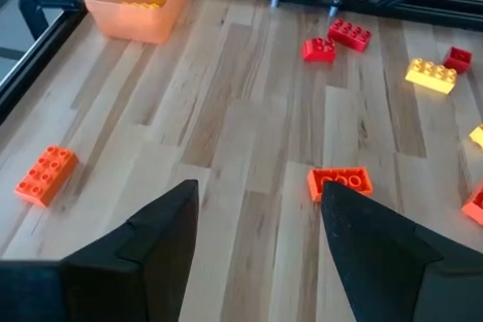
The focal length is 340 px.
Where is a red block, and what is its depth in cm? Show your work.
Position in the image: (347, 33)
Opposite edges: (330, 26), (368, 43)
Size in pixels = sqrt((368 - 330)**2 + (43 - 26)**2) = 42 px
True size ~ 6.6 cm
Distance = focal length * true size / size in pixels = 340 * 6.6 / 42 = 53.4 cm
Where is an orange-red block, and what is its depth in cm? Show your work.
Position in the image: (51, 171)
Opposite edges: (28, 201), (66, 149)
Size in pixels = sqrt((66 - 28)**2 + (201 - 149)**2) = 64 px
True size ~ 6.6 cm
Distance = focal length * true size / size in pixels = 340 * 6.6 / 64 = 35.1 cm
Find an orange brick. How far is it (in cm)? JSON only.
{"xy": [351, 176], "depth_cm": 37.6}
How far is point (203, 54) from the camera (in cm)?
51.6
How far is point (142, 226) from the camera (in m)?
0.072
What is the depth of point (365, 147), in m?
0.427
